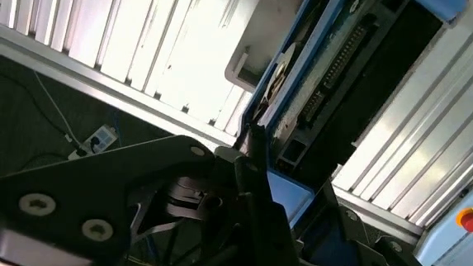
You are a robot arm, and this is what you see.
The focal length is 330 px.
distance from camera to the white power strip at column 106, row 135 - 132.8 cm
